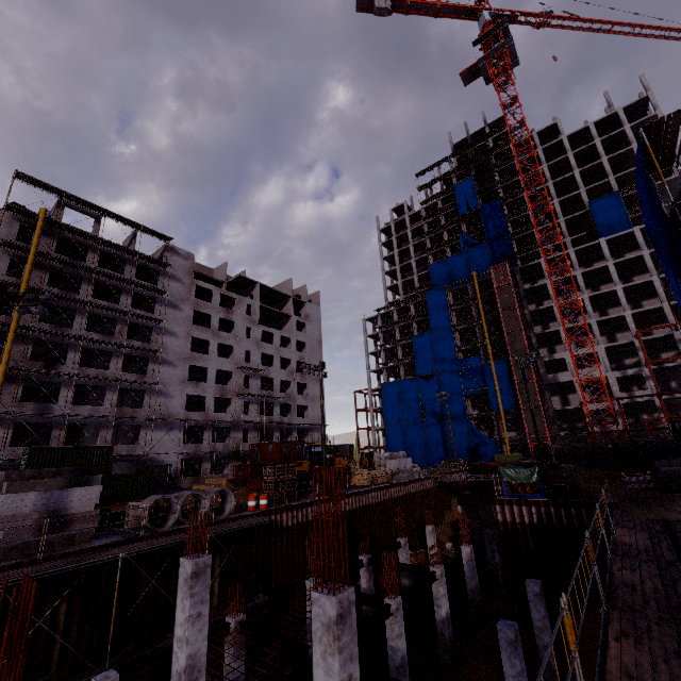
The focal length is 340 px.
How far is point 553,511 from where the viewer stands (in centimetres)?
1948

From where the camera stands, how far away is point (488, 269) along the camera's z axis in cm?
6359

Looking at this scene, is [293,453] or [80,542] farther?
[293,453]

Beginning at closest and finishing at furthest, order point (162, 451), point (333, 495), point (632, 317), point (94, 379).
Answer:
point (333, 495) < point (94, 379) < point (162, 451) < point (632, 317)

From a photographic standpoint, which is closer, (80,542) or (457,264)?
(80,542)

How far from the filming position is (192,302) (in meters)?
48.3

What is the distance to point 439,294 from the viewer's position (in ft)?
211

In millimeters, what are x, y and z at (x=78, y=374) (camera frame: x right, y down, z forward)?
(-26504, 3387, 34406)

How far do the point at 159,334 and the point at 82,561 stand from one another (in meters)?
34.1

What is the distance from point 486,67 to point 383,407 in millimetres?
62906

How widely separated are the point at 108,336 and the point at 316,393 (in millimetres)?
35164

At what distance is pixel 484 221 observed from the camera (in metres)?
66.1

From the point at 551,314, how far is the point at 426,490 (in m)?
37.9

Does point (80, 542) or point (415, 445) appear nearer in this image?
point (80, 542)

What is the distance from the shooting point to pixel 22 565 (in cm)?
1320

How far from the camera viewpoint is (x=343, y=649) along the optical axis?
613 cm

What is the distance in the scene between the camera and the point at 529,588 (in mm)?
16500

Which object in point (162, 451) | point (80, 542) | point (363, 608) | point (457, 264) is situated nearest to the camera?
point (80, 542)

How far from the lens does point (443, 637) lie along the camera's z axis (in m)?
18.4

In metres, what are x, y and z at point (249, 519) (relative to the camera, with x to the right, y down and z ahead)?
(-5.36, 10.57, 20.08)

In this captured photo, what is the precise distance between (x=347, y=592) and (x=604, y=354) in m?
56.1

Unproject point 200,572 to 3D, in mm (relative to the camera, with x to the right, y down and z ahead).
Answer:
(-3808, 6327, 9266)

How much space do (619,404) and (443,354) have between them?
25510 millimetres
